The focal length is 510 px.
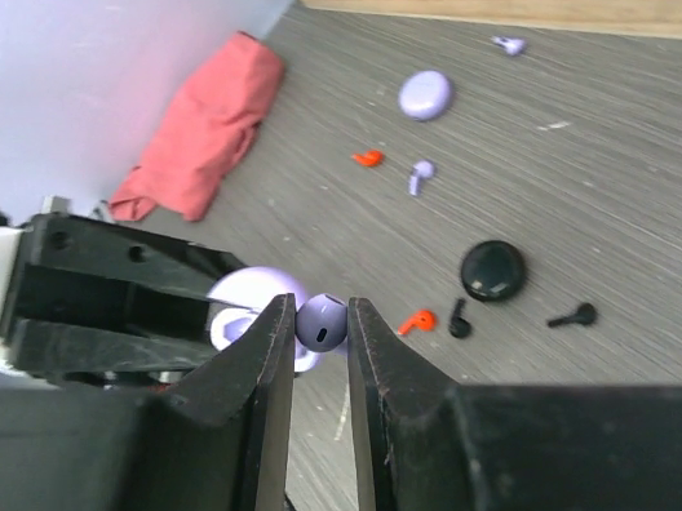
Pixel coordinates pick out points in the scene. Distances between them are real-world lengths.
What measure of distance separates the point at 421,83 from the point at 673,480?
481 millimetres

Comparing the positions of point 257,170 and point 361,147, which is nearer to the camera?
point 361,147

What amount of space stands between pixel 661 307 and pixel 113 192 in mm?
701

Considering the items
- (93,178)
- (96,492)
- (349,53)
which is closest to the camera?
(96,492)

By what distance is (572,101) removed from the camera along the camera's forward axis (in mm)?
411

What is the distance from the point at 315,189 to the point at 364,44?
181 mm

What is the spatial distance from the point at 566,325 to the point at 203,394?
33.0cm

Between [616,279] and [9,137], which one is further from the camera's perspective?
[9,137]

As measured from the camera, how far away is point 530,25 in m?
0.457

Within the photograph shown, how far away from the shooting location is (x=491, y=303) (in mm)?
387

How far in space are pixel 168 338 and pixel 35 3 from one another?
0.543m

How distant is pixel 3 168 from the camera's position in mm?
641

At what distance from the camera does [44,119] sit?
0.636 meters

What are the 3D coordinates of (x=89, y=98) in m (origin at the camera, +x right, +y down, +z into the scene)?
(-0.331, -0.207, 0.654)

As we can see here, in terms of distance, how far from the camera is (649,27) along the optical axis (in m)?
0.389

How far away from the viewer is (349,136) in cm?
52.7

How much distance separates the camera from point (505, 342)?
0.372 meters

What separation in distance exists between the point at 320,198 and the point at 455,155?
14.2cm

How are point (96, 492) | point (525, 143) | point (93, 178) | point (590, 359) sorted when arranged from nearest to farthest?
point (96, 492)
point (590, 359)
point (525, 143)
point (93, 178)

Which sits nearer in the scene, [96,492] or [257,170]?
[96,492]

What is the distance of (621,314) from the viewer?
0.340 m

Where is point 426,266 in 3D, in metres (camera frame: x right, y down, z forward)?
(0.072, 0.009, 0.427)

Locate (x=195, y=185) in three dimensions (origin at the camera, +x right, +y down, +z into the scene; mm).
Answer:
(-171, -83, 591)
